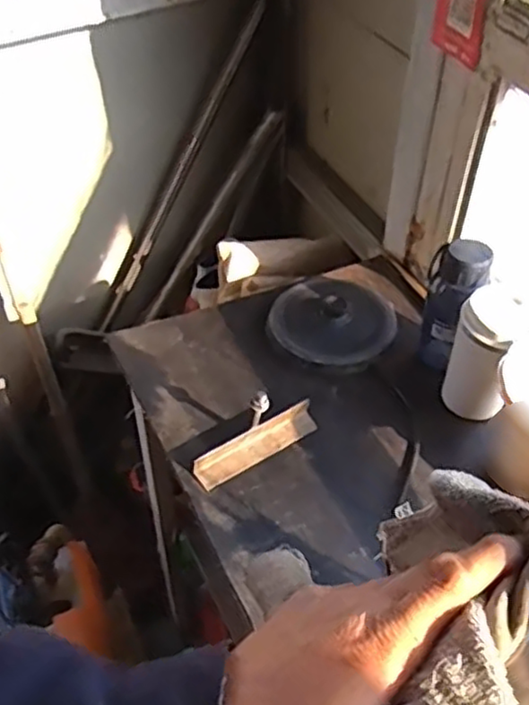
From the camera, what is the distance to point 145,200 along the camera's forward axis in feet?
3.67

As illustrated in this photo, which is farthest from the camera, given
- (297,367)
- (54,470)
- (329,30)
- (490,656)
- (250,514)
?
(54,470)

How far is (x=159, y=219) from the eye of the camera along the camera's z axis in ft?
3.71

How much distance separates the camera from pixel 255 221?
1.16 meters

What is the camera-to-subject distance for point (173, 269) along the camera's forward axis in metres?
1.17

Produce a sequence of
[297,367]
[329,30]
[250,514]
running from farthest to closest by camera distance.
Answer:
[329,30]
[297,367]
[250,514]

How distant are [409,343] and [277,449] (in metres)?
0.20

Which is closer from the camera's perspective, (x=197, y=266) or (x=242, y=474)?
(x=242, y=474)

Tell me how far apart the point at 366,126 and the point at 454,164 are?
24.2 cm

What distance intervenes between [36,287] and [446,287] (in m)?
0.70

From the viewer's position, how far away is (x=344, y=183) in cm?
101.9

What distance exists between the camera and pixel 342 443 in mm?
728

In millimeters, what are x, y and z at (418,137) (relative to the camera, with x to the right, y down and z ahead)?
(165, -225, 781)

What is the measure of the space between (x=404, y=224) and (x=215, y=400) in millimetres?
323

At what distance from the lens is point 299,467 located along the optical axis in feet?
2.29

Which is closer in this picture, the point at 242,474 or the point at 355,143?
the point at 242,474

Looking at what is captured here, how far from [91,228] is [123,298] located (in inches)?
5.12

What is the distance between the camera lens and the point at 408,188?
83.1cm

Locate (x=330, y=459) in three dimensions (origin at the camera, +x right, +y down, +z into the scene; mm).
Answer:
(69, 115, 715)

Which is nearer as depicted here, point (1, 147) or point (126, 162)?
point (1, 147)

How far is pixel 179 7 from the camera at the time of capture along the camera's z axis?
3.157ft

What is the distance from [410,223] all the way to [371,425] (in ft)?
0.85

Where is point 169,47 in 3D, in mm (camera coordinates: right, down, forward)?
(-128, -402, 992)
